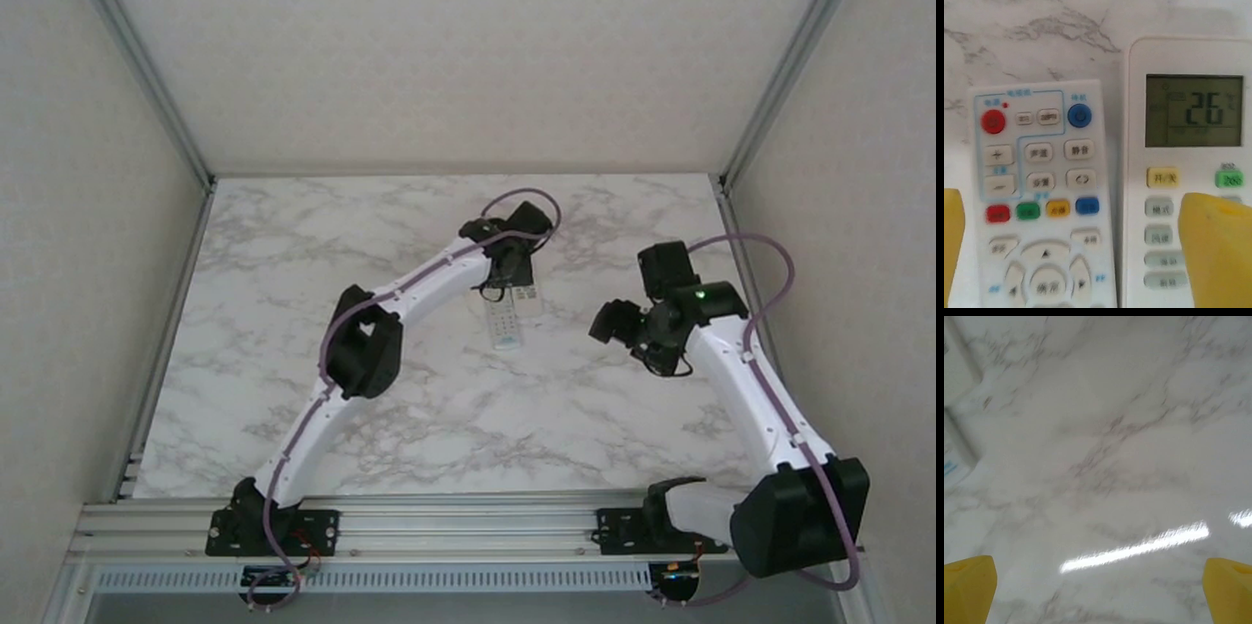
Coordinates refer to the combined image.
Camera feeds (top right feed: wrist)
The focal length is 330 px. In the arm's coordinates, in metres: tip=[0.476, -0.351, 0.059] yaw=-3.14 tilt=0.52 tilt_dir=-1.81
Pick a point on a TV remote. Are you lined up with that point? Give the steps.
TV remote: pixel (1041, 191)
Going straight down, the gripper lands at: (1064, 189)
Gap right in the image ≈ -0.009 m
Gap up in the image ≈ -0.001 m
Image right, in the arm's axes = (cos(yaw), sin(yaw)) = (cos(-3.14), sin(-3.14)) = (-1.000, -0.002)
Image up, in the arm's axes = (-sin(yaw), cos(yaw)) = (0.002, -1.000)
Move = gap right × image right + gap up × image up = -0.009 × (-1.000, -0.002) + (-0.001) × (0.002, -1.000) = (0.009, 0.001) m
Goal = tip + move = (0.476, -0.351) + (0.009, 0.001) = (0.485, -0.350) m
Distance to move = √(0.009² + 0.001²) = 0.009 m
Lined up (within 0.02 m)? 0.009 < 0.02, so yes
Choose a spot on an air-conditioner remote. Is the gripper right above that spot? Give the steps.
Air-conditioner remote: pixel (1195, 157)
Going straight down, the gripper lands at: (1064, 189)
Gap right in the image ≈ 0.048 m
Gap up in the image ≈ 0.010 m
Image right, in the arm's axes = (cos(yaw), sin(yaw)) = (cos(-3.14), sin(-3.14)) = (-1.000, -0.002)
Image up, in the arm's axes = (-sin(yaw), cos(yaw)) = (0.002, -1.000)
Move = gap right × image right + gap up × image up = 0.048 × (-1.000, -0.002) + 0.010 × (0.002, -1.000) = (-0.048, -0.010) m
Goal = tip + move = (0.476, -0.351) + (-0.048, -0.010) = (0.428, -0.361) m
Distance to move = √((-0.048)² + (-0.010)²) = 0.049 m
Lined up (within 0.02 m)? 0.049 ≥ 0.02, so no
